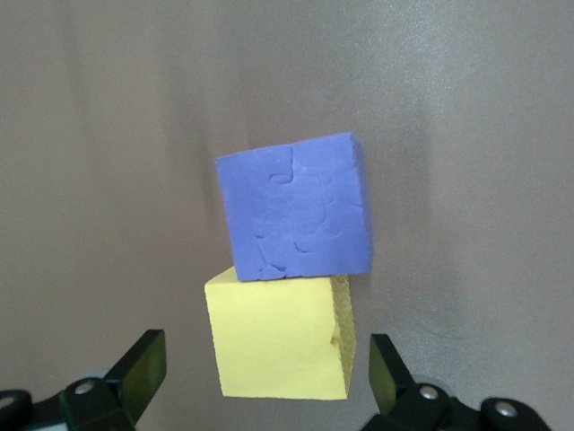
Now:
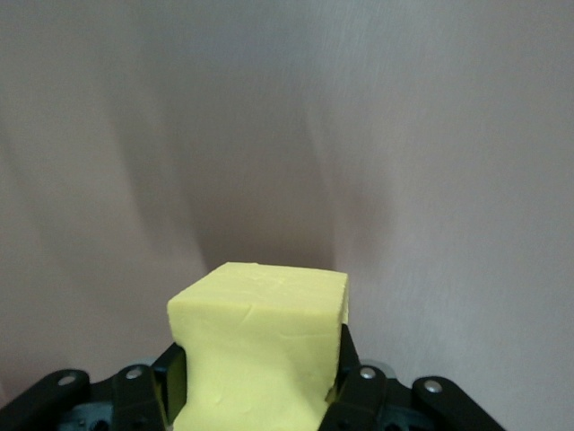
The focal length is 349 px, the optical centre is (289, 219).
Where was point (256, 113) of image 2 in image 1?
out of view
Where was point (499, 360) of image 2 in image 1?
out of view
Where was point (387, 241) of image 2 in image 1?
out of view
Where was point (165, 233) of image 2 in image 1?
out of view
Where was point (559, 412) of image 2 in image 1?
out of view
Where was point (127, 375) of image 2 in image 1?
on the gripper
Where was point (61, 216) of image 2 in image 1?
out of view
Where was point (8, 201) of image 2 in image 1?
out of view
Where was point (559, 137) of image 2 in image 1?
out of view
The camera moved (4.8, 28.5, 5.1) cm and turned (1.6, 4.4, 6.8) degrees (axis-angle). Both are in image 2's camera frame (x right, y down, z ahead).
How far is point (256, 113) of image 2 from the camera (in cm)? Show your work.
In image 1: out of view, so can't triangulate
Depth ~ 18.9 cm
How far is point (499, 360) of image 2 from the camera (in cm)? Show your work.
In image 1: out of view, so can't triangulate
Depth ~ 18.8 cm
